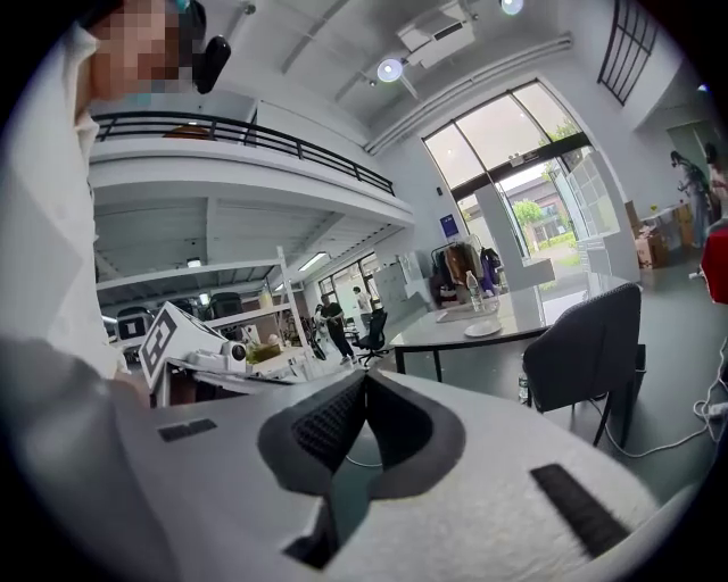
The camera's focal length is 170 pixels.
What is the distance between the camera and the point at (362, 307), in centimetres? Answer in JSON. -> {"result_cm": 467.6}
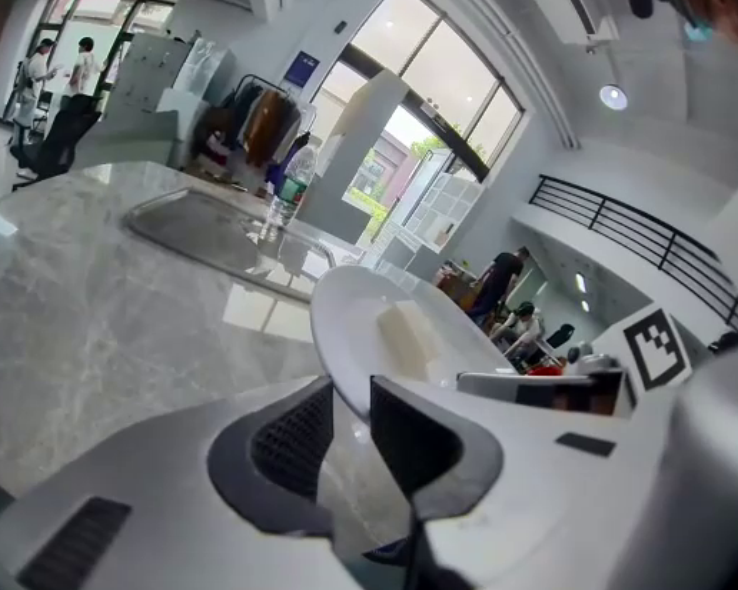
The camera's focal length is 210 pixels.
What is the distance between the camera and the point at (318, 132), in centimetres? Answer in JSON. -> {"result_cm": 257.1}
